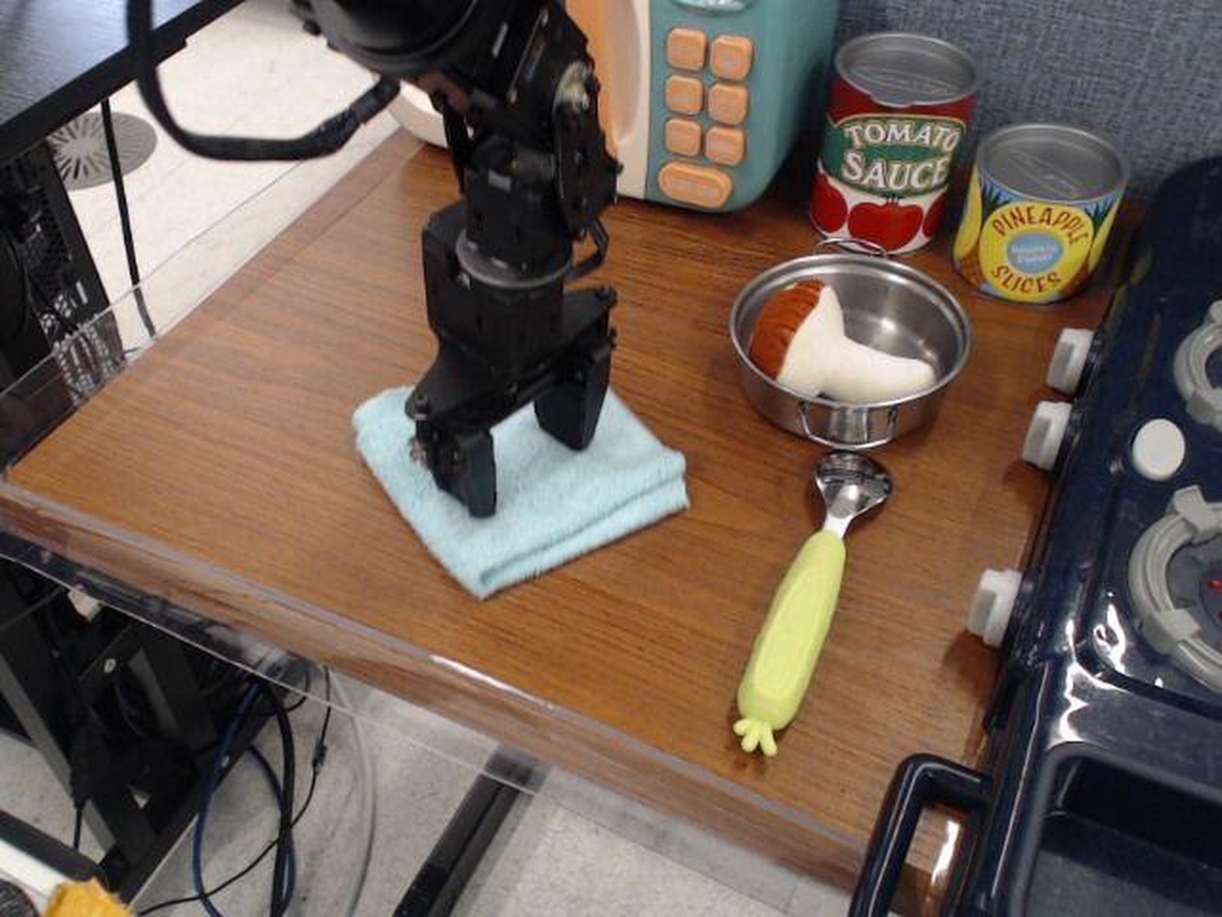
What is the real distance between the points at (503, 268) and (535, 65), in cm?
8.3
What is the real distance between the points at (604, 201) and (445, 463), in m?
0.11
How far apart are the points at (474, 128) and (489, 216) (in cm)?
3.1
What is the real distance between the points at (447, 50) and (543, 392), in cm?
19.2
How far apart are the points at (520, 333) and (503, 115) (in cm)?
9.9
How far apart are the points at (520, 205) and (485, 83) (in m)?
0.06
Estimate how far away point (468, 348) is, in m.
0.42
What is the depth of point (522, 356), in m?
0.41
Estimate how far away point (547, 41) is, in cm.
31.9
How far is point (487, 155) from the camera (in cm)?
37.2
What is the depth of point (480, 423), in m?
0.43
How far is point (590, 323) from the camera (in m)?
0.44
